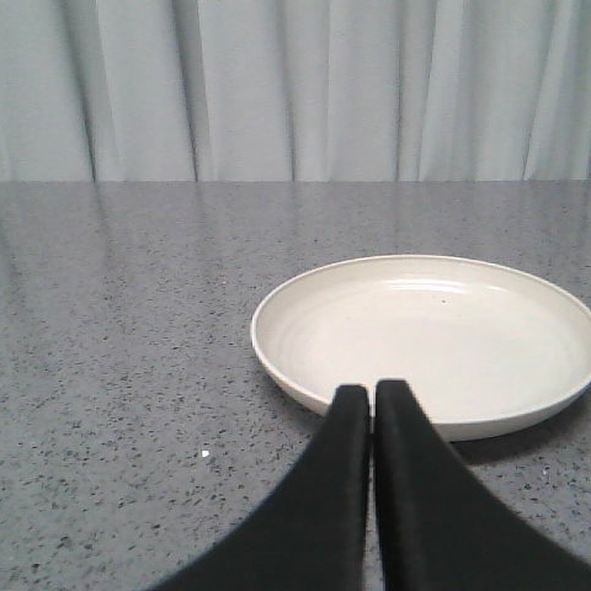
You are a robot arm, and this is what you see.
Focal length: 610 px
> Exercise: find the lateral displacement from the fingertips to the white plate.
right 4.2 centimetres
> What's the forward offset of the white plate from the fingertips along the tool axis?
22.8 centimetres
